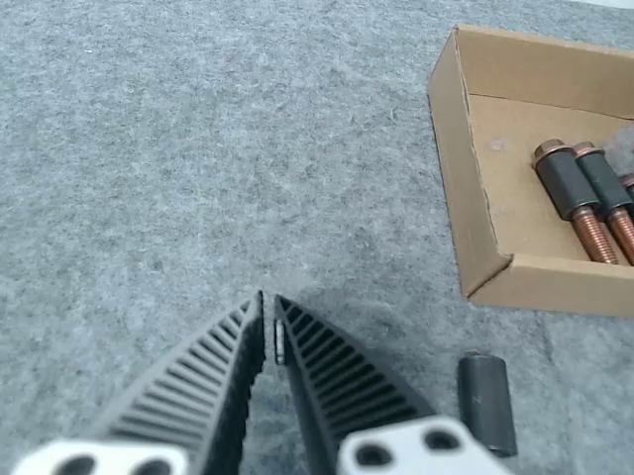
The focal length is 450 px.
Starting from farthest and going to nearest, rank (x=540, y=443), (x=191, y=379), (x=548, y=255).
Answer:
1. (x=548, y=255)
2. (x=540, y=443)
3. (x=191, y=379)

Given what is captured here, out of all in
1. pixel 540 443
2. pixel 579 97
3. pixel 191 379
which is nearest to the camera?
pixel 191 379

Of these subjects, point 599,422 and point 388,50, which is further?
point 388,50

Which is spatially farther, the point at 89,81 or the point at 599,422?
the point at 89,81

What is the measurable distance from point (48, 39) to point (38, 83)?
41 mm

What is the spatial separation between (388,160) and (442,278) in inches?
2.94

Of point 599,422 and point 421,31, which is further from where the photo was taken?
point 421,31

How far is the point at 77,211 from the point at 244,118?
99mm

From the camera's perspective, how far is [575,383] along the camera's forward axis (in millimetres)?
188

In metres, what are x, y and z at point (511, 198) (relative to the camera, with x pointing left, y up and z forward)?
(-0.104, 0.022, 0.239)

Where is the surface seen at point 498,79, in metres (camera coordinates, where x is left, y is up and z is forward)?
(-0.110, 0.097, 0.269)

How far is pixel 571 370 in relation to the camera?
0.625 ft

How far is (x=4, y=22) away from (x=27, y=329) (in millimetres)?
211

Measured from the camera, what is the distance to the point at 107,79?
0.254 metres

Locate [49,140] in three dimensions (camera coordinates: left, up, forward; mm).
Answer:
(134, 51, 225)

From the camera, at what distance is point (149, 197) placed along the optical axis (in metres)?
0.213

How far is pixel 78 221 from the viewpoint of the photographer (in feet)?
0.661

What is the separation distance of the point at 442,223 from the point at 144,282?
14.4 cm

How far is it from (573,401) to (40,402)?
0.205 metres

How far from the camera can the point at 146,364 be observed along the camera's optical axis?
17.0cm

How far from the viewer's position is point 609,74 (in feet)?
0.873

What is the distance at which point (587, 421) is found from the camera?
179mm

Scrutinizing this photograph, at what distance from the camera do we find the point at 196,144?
235 millimetres
